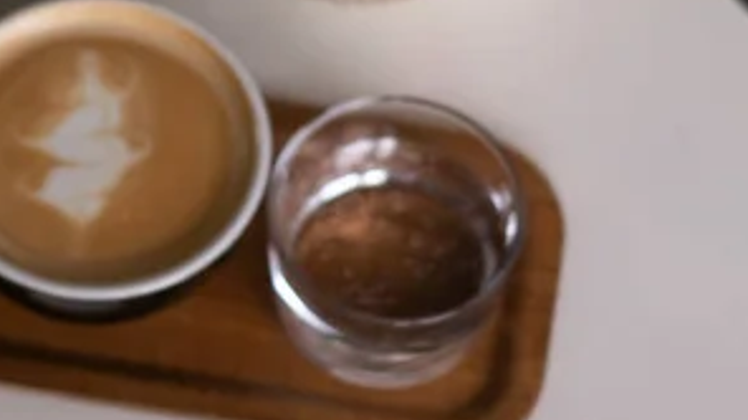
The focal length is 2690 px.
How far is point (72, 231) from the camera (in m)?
0.76
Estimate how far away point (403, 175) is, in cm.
79.8
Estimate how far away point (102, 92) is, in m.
0.78
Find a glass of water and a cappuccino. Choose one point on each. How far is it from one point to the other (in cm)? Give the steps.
Glass of water: pixel (390, 239), depth: about 78.8 cm
Cappuccino: pixel (97, 148), depth: about 77.3 cm
Offset in the image plane: about 8.9 cm
Depth offset = 78.8 - 77.3 = 1.5 cm
Straight-line distance = sqrt(offset in the image plane^2 + depth offset^2) = sqrt(8.9^2 + 1.5^2) = 9.0 cm
